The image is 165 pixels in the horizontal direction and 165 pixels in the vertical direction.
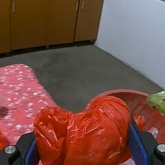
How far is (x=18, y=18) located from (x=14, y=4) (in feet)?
0.496

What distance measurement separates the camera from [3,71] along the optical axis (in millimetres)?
408

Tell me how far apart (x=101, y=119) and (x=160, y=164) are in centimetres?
4.7

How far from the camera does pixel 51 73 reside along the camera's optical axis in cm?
136.0

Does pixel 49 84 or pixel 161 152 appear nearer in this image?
pixel 161 152

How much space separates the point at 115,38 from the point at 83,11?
0.506m

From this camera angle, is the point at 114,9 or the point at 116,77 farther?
the point at 114,9

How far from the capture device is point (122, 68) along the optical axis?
1.641 meters

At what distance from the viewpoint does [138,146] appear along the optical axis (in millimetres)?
79

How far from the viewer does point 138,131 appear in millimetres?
92

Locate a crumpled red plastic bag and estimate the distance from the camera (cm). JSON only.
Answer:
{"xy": [85, 134], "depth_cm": 8.8}

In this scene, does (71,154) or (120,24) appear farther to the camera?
(120,24)

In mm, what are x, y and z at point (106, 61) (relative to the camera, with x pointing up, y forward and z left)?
(243, 1721, -274)

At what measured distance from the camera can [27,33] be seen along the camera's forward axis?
4.902 feet

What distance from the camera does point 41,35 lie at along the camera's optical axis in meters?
1.608

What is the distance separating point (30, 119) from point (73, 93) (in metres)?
0.886

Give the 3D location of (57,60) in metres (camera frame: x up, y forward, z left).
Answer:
(0.227, 1.570, 0.267)

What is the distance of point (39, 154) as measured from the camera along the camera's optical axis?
0.087 meters
